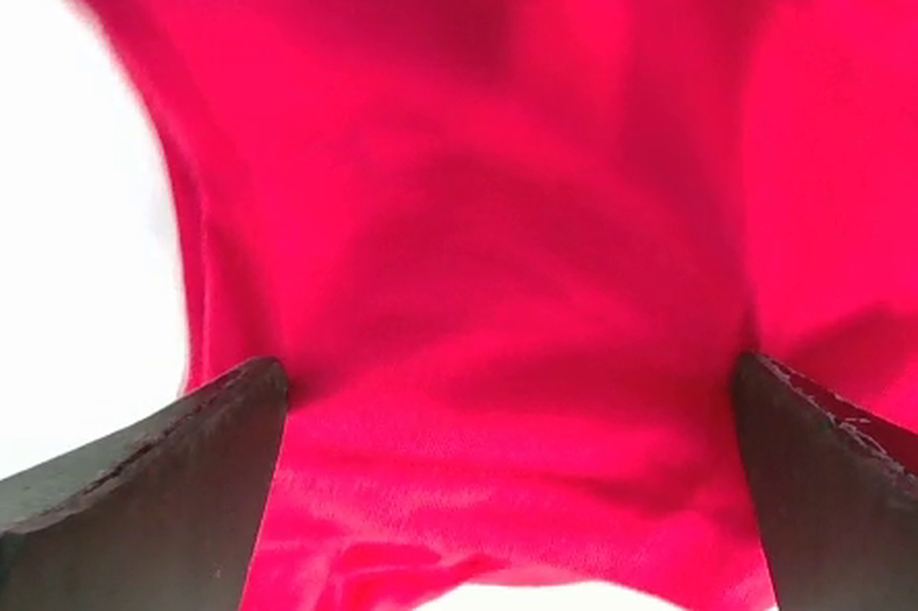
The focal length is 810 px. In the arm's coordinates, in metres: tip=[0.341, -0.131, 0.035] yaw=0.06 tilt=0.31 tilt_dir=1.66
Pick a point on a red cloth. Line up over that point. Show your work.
Red cloth: at (560, 90)
Spot straight below the gripper: (504, 373)
Offset right in the image ≈ 0.009 m
Offset up in the image ≈ 0.053 m
Image right, in the arm's axes = (cos(yaw), sin(yaw)) = (cos(0.06), sin(0.06)) = (0.998, 0.060)
Image up, in the arm's axes = (-sin(yaw), cos(yaw)) = (-0.060, 0.998)
Move = offset right × image right + offset up × image up = 0.009 × (0.998, 0.060) + 0.053 × (-0.060, 0.998) = (0.006, 0.053) m
New position = tip + move = (0.341, -0.131) + (0.006, 0.053) = (0.347, -0.078) m
Distance to move = √(0.006² + 0.053²) = 0.053 m
Lined up to begin with (within 0.02 m)? 0.053 ≥ 0.02, so no
